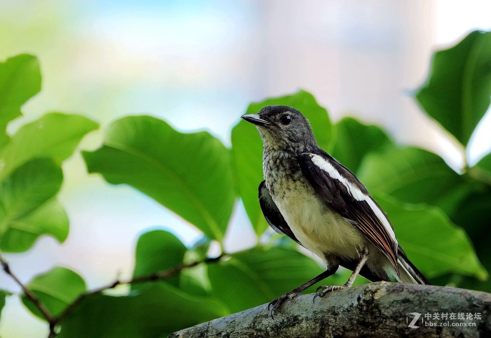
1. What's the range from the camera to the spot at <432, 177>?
59 centimeters
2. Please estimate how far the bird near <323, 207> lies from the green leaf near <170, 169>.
12 centimeters
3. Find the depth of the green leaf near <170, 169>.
51 centimeters
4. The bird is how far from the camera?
46 centimeters
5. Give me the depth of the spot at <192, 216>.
52 centimeters
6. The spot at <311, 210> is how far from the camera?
46 centimeters
